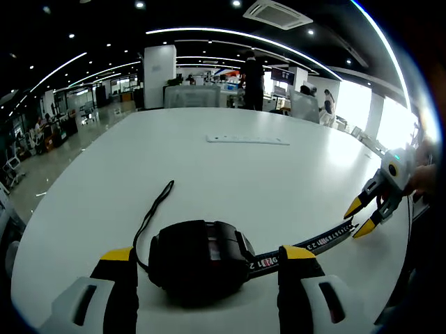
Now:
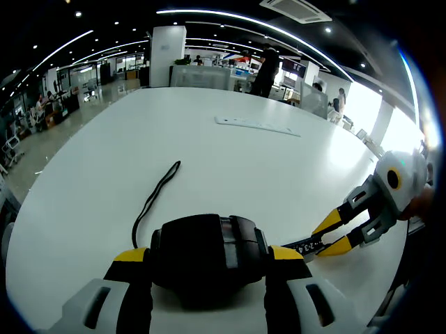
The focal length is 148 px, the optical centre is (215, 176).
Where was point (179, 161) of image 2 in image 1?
[173, 181]
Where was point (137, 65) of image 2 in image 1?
[131, 86]
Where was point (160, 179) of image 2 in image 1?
[156, 198]
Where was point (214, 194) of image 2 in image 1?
[207, 208]
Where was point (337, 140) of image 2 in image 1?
[332, 142]
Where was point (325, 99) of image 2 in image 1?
[316, 102]
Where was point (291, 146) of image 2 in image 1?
[283, 155]
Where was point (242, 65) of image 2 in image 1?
[233, 79]
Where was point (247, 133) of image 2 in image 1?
[238, 147]
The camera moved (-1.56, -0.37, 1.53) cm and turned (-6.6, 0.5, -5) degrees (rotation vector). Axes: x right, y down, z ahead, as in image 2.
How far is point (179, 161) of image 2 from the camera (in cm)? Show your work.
In image 1: (173, 181)
Lens distortion: small
Without the rotation = (173, 181) rotated by (6.6, -0.5, 5) degrees = (172, 160)
Disparity in x = 172 - 179 = -7 px, too small to triangulate
Depth ≈ 24.0 cm
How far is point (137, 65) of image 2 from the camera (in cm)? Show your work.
In image 1: (131, 86)
Lens distortion: too large to triangulate
Depth ≈ 372.9 cm
